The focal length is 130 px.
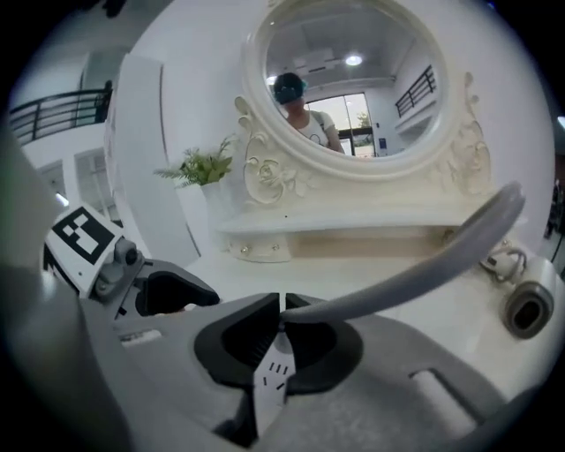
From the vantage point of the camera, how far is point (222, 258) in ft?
1.119

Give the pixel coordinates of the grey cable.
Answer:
[416, 269]

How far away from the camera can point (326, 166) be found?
10.46 inches

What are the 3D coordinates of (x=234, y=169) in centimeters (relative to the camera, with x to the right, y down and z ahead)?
(-15.4, -17.9, 37.9)

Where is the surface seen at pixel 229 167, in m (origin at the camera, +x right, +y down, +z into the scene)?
(-0.167, -0.183, 0.374)

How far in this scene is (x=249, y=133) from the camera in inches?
11.96

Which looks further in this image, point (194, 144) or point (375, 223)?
point (194, 144)

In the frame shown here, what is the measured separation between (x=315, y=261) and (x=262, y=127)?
335 millimetres

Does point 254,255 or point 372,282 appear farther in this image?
point 254,255

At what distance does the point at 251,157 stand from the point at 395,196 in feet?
1.190

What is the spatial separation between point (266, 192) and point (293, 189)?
0.247 feet

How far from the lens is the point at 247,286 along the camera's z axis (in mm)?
226

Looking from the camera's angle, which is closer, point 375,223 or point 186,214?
point 375,223

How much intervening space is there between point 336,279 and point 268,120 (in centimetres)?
36.4

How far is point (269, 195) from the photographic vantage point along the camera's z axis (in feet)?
1.143

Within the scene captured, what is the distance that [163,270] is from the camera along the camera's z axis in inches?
5.08

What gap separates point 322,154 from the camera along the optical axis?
257mm

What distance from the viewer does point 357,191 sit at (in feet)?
0.871
